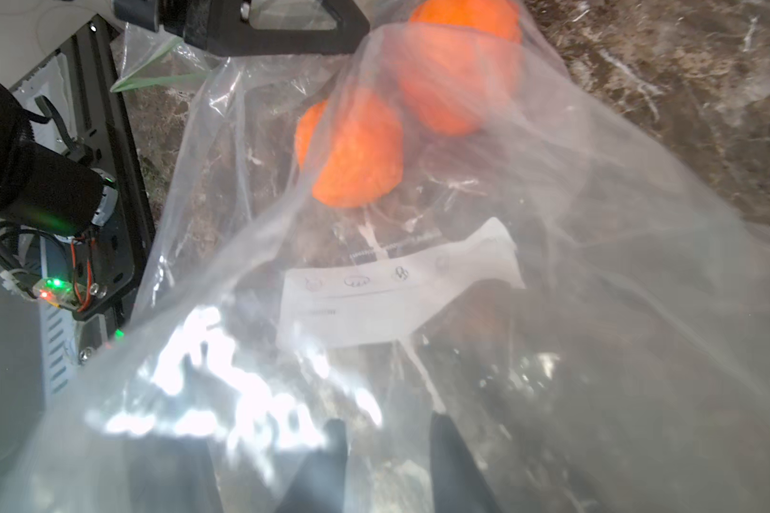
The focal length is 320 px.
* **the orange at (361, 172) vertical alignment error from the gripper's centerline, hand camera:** 4.6 cm up
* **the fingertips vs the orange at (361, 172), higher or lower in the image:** lower
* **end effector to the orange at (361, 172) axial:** 11.3 cm
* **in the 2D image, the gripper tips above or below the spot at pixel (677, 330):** below
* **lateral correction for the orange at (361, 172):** left
